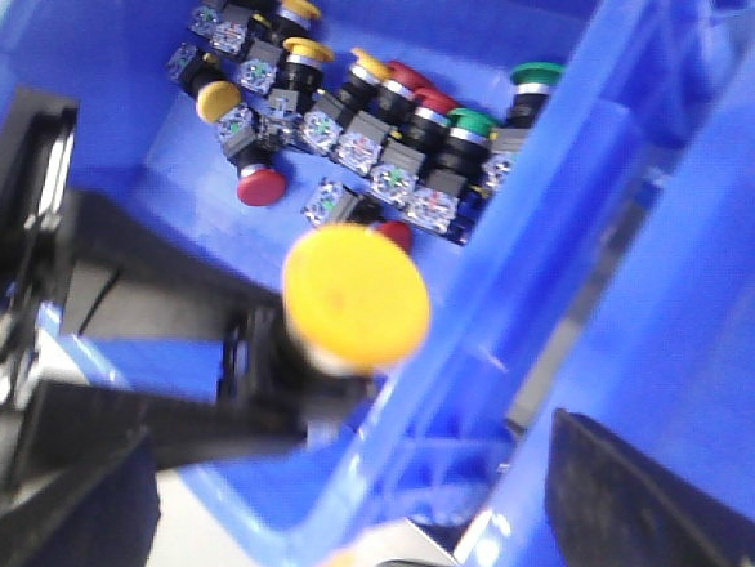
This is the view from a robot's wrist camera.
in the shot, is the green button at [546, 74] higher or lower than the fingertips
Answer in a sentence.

In the shot, the green button at [546, 74] appears higher than the fingertips.

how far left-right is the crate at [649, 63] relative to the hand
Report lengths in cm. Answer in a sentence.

Lining my fingers up with the crate at [649, 63] takes a sideways move of 12.2 centimetres right.

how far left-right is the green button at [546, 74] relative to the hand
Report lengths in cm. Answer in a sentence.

Lining my fingers up with the green button at [546, 74] takes a sideways move of 11.7 centimetres right.

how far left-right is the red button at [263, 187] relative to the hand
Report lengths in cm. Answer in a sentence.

Lining my fingers up with the red button at [263, 187] takes a sideways move of 5.9 centimetres left.

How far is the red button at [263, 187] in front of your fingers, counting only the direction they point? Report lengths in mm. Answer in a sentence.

The approach depth from the fingertips to the red button at [263, 187] is about 376 millimetres.

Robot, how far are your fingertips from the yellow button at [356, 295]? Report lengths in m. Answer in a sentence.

The gap between the jaw tips and the yellow button at [356, 295] is about 0.040 metres.

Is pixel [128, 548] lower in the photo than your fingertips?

Yes.

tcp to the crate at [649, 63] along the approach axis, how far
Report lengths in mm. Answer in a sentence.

Ignoring sideways offset, the crate at [649, 63] is ahead of the fingertips along the gripper's pointing direction by 168 millimetres.

